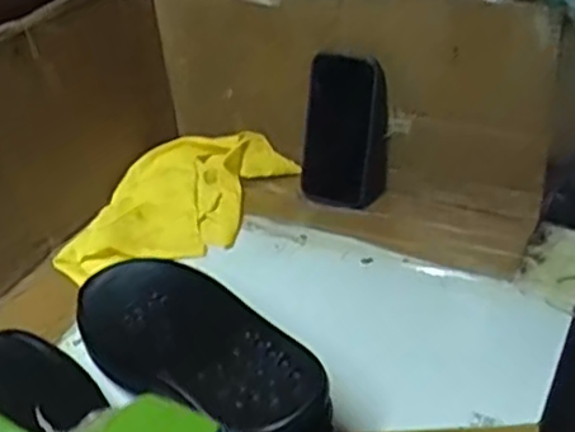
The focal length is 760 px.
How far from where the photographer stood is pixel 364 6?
874mm

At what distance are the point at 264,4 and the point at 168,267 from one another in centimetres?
35.2

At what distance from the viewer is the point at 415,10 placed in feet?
2.741

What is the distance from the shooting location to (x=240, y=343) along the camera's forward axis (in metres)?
0.614

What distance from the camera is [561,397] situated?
118.9 cm

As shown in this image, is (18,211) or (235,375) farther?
(18,211)

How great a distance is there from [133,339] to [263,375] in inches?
5.63

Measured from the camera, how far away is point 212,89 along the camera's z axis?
98.6cm

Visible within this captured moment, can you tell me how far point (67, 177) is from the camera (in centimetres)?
89.2

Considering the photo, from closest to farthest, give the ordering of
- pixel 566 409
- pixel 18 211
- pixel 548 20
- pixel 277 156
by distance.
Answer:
1. pixel 548 20
2. pixel 18 211
3. pixel 277 156
4. pixel 566 409

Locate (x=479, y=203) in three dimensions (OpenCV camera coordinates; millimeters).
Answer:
(208, -13, 819)

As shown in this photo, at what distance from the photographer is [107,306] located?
2.312 ft

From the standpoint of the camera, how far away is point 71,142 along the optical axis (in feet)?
2.947

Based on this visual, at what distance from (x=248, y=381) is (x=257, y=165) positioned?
1.359 feet

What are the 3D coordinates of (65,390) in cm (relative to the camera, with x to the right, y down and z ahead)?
(-19.3, 15.2, 66.1)

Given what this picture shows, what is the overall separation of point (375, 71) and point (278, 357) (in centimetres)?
39.6

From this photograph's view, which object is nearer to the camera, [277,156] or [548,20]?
[548,20]

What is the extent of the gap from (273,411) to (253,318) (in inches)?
4.01

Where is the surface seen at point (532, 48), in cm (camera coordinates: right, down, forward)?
(25.3, -17.3, 77.9)

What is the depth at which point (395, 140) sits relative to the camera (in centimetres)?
89.5

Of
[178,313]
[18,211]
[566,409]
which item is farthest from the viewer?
[566,409]

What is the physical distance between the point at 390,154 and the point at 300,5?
0.203 metres

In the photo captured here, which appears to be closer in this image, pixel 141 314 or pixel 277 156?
pixel 141 314
